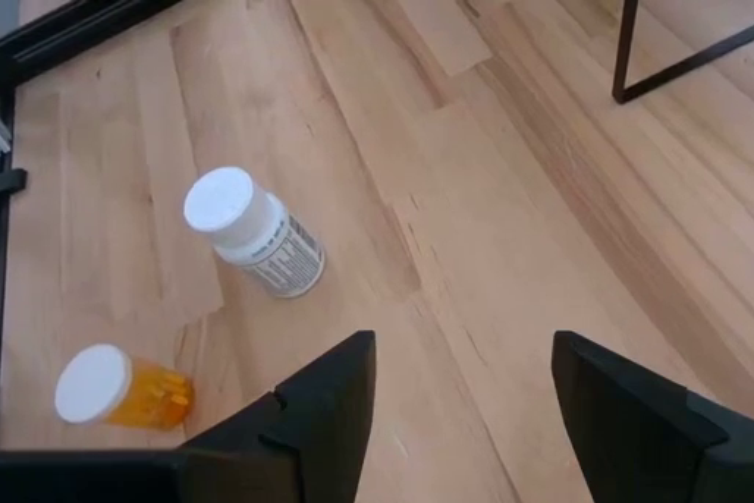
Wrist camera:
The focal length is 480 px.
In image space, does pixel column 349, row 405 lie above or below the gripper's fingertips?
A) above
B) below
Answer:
B) below
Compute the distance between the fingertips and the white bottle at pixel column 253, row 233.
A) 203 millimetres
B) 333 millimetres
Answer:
A) 203 millimetres
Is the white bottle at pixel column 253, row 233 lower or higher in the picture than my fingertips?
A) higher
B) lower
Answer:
A) higher
